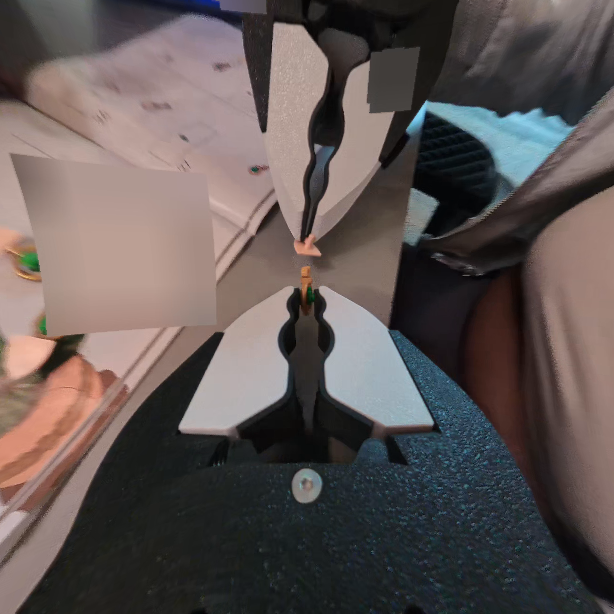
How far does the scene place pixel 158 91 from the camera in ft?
0.65

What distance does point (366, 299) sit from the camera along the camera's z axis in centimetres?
17.5

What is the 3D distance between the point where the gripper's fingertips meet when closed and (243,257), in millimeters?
53

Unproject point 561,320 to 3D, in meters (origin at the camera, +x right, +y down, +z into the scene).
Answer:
(0.169, 0.009, 0.171)

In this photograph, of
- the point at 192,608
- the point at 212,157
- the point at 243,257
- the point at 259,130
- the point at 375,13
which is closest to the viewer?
the point at 192,608

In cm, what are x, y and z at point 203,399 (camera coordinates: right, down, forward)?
(-2.8, 2.6, 7.1)

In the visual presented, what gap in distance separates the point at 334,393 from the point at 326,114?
152mm

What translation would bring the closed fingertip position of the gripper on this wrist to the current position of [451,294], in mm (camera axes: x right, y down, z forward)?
(163, -5, 146)

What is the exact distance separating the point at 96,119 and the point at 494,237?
35.5 centimetres

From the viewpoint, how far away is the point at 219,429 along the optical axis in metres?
0.06

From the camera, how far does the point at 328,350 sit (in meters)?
0.10

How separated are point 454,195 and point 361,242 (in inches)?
8.15

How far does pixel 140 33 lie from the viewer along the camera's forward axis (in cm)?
21.9

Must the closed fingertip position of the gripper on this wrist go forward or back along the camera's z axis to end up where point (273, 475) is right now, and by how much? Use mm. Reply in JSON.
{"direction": "back", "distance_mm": 93}

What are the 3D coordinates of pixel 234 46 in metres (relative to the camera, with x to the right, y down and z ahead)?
(-0.067, -0.244, 0.241)

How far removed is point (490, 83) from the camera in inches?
8.33

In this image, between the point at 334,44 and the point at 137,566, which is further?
the point at 334,44

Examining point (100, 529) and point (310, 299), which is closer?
point (100, 529)

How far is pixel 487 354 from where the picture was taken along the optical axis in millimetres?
212

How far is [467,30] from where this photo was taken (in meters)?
0.18

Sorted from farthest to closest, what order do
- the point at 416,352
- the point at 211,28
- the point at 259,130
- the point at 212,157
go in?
the point at 211,28 → the point at 259,130 → the point at 212,157 → the point at 416,352

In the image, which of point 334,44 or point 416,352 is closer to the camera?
point 416,352

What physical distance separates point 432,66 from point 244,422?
0.540 feet

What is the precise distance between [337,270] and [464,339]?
0.485ft

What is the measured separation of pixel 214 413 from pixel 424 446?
5.2 centimetres

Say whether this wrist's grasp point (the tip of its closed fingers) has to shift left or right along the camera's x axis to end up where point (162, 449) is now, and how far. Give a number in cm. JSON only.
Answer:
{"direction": "left", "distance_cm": 3.4}

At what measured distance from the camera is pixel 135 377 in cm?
13.0
